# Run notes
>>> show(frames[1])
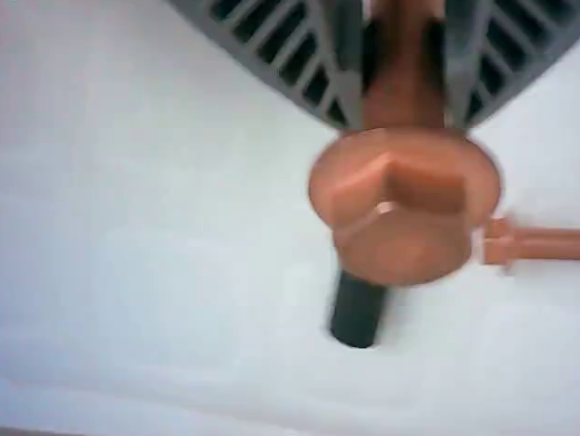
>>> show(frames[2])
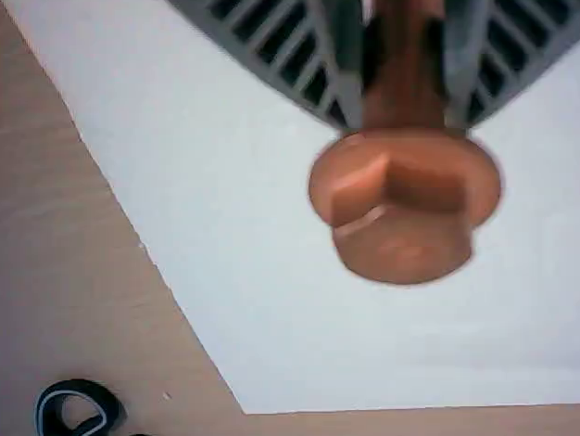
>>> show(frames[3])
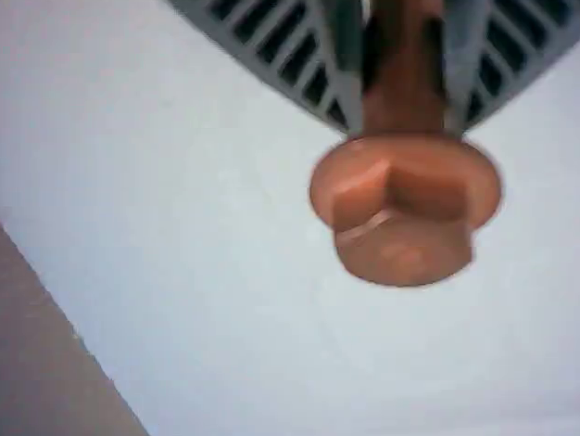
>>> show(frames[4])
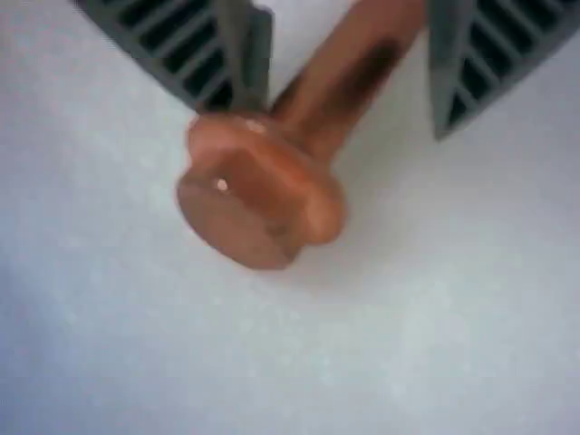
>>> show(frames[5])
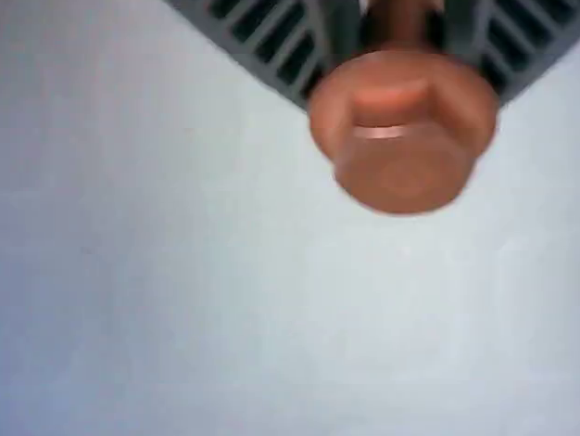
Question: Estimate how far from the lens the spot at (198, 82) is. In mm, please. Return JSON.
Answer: {"result_mm": 346}

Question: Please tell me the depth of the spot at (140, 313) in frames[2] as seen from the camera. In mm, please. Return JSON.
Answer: {"result_mm": 229}

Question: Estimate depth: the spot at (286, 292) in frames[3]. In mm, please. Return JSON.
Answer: {"result_mm": 275}

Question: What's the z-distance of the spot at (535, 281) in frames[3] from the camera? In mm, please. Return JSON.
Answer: {"result_mm": 300}

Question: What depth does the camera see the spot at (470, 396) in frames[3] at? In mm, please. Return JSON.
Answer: {"result_mm": 265}

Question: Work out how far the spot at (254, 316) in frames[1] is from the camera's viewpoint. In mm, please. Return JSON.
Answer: {"result_mm": 263}

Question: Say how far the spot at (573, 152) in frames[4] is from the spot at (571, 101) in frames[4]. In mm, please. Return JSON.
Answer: {"result_mm": 15}

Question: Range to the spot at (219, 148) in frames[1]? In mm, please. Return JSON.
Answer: {"result_mm": 280}

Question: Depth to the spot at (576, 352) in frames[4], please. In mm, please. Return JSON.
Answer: {"result_mm": 149}

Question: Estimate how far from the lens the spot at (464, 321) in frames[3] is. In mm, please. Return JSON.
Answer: {"result_mm": 292}

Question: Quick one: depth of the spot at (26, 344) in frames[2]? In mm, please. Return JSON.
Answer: {"result_mm": 223}

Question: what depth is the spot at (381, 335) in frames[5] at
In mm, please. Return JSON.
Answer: {"result_mm": 305}

